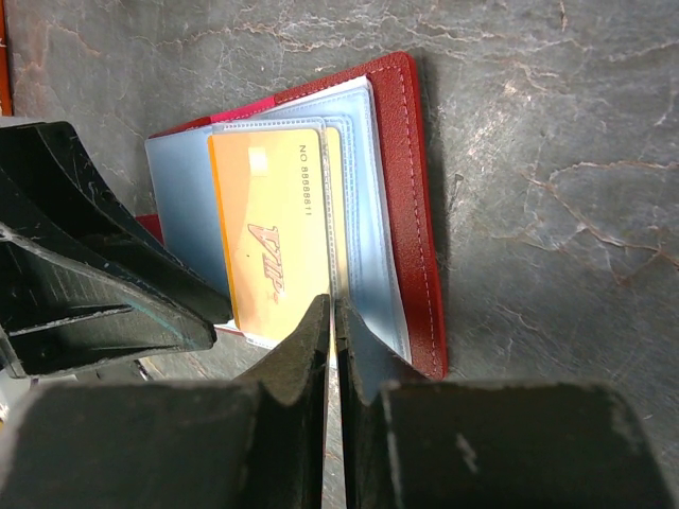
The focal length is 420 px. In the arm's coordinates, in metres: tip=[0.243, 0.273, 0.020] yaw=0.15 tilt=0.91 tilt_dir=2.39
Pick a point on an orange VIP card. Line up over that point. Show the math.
Orange VIP card: pixel (267, 172)
Where the gripper would land: (351, 296)
Error right in the picture ≈ -0.027 m
Error up in the picture ≈ 0.048 m
Picture right, in the arm's axes = (cos(yaw), sin(yaw)) = (cos(0.15), sin(0.15)) = (0.989, 0.149)
Picture up, in the arm's axes = (-sin(yaw), cos(yaw)) = (-0.149, 0.989)
Move = error right × picture right + error up × picture up = -0.027 × (0.989, 0.149) + 0.048 × (-0.149, 0.989) = (-0.034, 0.043) m
New position = tip + move = (0.243, 0.273) + (-0.034, 0.043) = (0.209, 0.316) m
Length of the move = √((-0.034)² + 0.043²) = 0.055 m
Lined up to begin with (within 0.02 m)? 0.055 ≥ 0.02, so no
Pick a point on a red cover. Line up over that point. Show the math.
Red cover: pixel (393, 73)
Where the gripper would land: (351, 296)
Error right in the picture ≈ 0.024 m
Error up in the picture ≈ 0.075 m
Picture right, in the arm's axes = (cos(yaw), sin(yaw)) = (cos(0.15), sin(0.15)) = (0.989, 0.149)
Picture up, in the arm's axes = (-sin(yaw), cos(yaw)) = (-0.149, 0.989)
Move = error right × picture right + error up × picture up = 0.024 × (0.989, 0.149) + 0.075 × (-0.149, 0.989) = (0.013, 0.078) m
New position = tip + move = (0.243, 0.273) + (0.013, 0.078) = (0.256, 0.351) m
Length of the move = √(0.013² + 0.078²) = 0.079 m
Lined up to begin with (within 0.02 m)? 0.079 ≥ 0.02, so no
